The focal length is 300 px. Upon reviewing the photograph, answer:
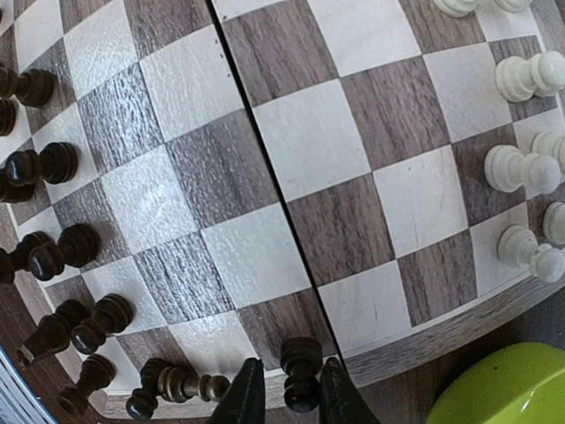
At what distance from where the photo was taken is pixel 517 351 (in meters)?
0.108

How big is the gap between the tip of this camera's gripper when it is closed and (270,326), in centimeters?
1.8

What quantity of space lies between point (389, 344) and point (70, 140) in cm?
14.4

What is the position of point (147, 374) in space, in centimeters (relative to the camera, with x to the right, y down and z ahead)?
(-5.6, 6.7, 9.9)

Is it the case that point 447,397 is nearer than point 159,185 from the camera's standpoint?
No

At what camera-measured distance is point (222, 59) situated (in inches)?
3.28

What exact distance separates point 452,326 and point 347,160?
79mm

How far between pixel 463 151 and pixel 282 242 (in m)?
0.068

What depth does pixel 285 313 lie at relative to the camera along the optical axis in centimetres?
10.0

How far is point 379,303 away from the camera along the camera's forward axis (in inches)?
3.89

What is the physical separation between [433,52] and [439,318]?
0.096 meters

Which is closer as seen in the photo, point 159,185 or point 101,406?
point 159,185

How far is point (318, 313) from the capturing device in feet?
0.328

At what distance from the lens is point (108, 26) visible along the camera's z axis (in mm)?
81

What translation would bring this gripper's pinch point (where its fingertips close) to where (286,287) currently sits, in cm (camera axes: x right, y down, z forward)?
(-0.2, -2.9, 0.6)

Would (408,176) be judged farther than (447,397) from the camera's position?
No

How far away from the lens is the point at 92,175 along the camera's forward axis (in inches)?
3.63

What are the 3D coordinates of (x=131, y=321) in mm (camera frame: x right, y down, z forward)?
(-62, 44, 103)

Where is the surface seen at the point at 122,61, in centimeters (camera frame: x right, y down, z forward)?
(-5.6, -5.1, 8.4)

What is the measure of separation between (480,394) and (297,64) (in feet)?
0.502

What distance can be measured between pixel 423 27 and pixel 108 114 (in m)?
0.110

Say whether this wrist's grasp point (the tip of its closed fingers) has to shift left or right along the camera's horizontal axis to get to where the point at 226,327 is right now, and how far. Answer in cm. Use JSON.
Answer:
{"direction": "left", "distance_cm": 2.4}

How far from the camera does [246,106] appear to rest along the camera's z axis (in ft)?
0.290

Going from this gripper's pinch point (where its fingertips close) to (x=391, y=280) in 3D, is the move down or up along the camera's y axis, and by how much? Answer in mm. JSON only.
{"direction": "up", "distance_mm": 30}

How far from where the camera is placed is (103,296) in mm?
103
